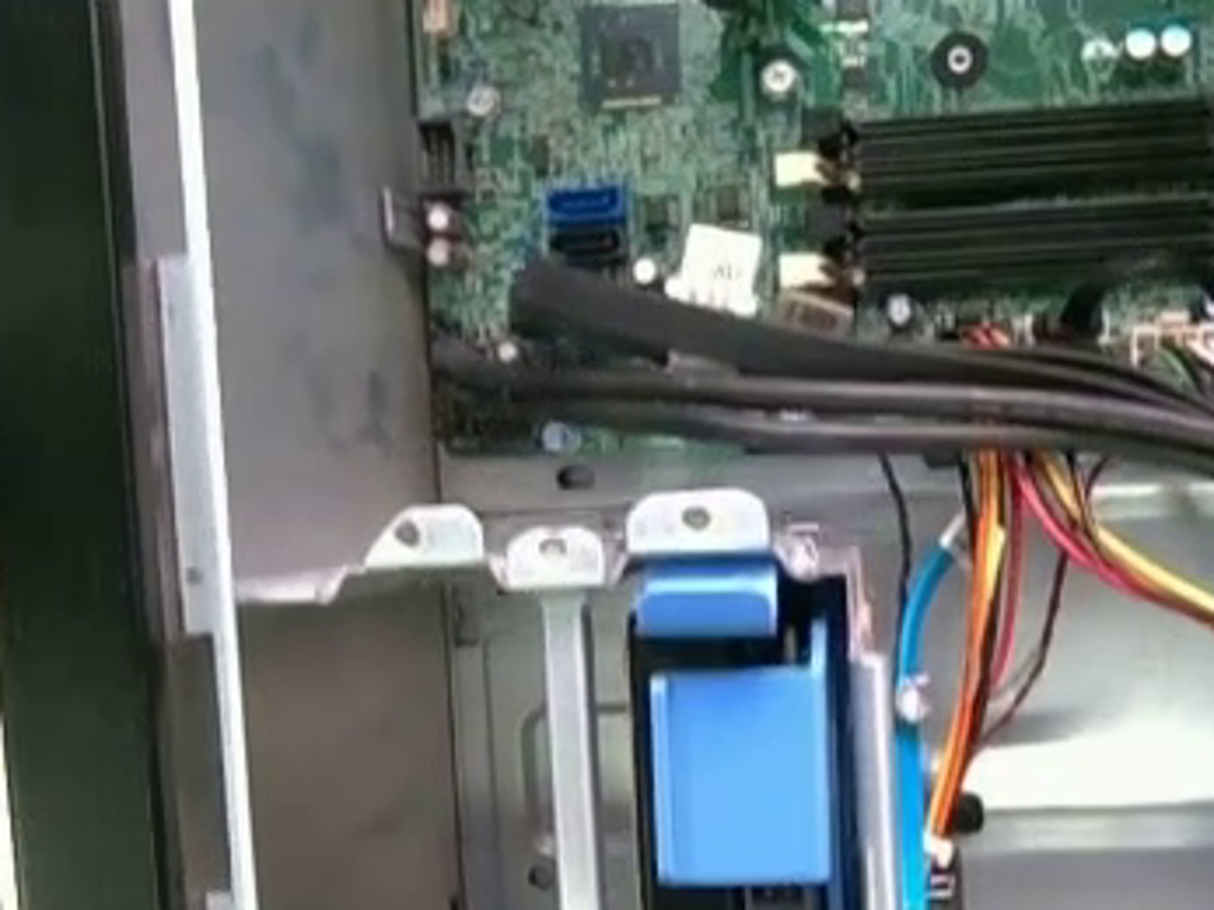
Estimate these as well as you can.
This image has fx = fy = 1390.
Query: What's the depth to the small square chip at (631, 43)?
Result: 12.0 inches.
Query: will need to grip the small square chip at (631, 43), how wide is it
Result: 0.9 inches.
